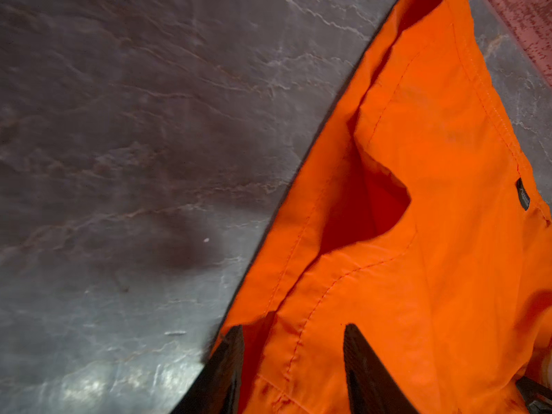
Distance between the spot at pixel (x=535, y=187) and the spot at pixel (x=307, y=190) please
Report lengths in inches.
Answer: 11.1 inches
For this image, determine the depth of the spot at pixel (x=61, y=219). Report lengths in inches.
Answer: 3.8 inches
What distance separates the spot at pixel (x=262, y=75) from the camera? Report lengths in inches.
Answer: 4.6 inches
Check if the spot at pixel (x=40, y=61) is closer to camera than the spot at pixel (x=535, y=187). Reply YES or NO.
Answer: YES
Between the spot at pixel (x=444, y=362) and the spot at pixel (x=307, y=190), which is at greater depth?
Answer: The spot at pixel (x=444, y=362)
How far is the spot at pixel (x=159, y=247) from where the picture was taken? Report lengths in inches.
Answer: 4.3 inches
